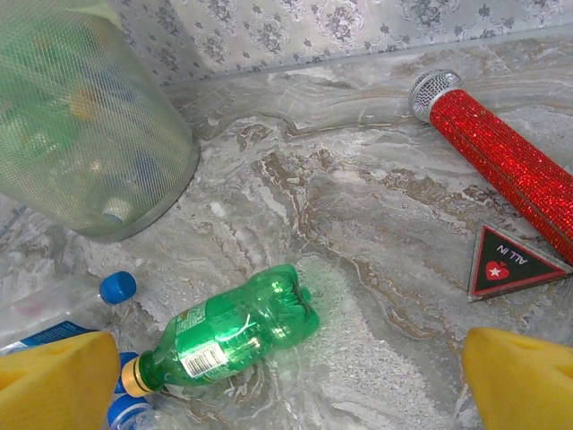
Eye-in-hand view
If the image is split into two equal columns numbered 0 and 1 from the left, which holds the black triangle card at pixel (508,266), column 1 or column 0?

Column 1.

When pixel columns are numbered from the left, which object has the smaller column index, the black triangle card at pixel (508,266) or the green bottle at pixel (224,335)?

The green bottle.

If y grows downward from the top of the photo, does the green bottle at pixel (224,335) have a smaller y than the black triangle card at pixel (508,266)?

No.

